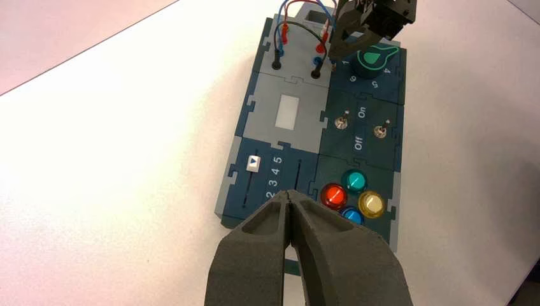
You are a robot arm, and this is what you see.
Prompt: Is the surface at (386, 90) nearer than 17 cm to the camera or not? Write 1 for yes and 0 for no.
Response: 0

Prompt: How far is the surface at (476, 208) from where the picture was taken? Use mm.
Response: 436

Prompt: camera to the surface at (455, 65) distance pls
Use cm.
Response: 52.4

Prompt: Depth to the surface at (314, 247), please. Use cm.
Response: 8.6

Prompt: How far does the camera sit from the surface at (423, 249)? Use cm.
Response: 41.1

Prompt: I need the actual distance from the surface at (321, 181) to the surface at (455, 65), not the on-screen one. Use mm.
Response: 400

